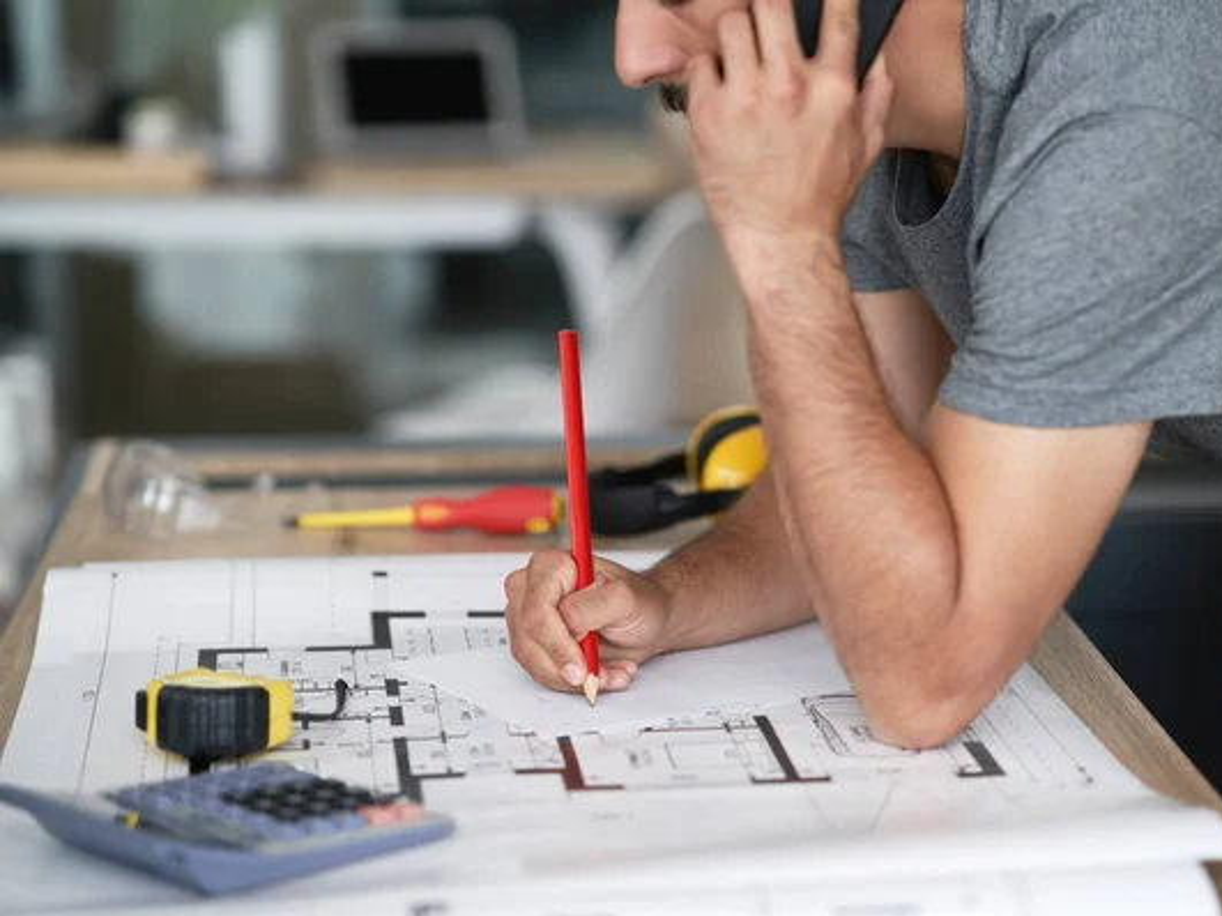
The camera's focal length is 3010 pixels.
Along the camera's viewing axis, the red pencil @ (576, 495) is 1.5 m out.
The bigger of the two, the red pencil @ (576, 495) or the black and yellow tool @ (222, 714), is the red pencil.
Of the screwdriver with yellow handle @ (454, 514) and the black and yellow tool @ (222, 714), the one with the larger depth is the screwdriver with yellow handle.
